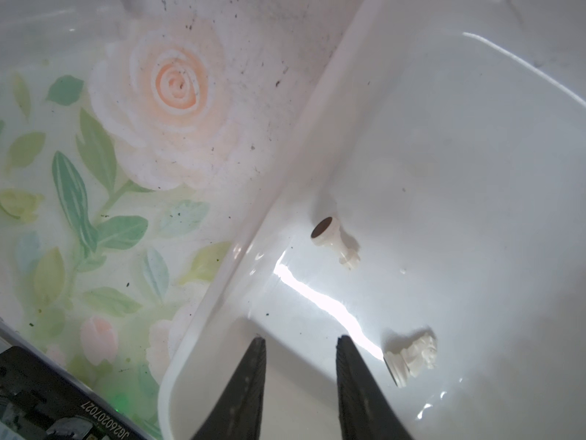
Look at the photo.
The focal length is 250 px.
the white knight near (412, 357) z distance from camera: 15.3 centimetres
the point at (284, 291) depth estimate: 15.9 centimetres
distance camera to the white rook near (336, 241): 14.5 centimetres
